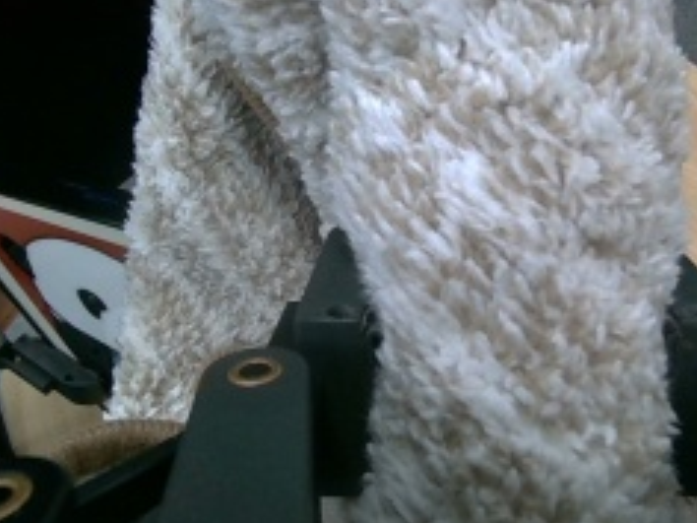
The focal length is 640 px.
(1) Identify the one closer to the camera: the surface at <441, 403> or the surface at <4, 418>. Reply in plain English.
Solution: The closer one is the surface at <441, 403>.
(2) Estimate depth: the surface at <414, 379>. Reply in plain English.
Solution: Close to 74 mm.
(3) I'd like the distance from the camera to the surface at <447, 364>. Reply in plain English.
Solution: Roughly 72 mm.
(4) Report the depth value at the surface at <471, 474>. Reply in plain English.
Solution: Roughly 70 mm from the viewpoint.
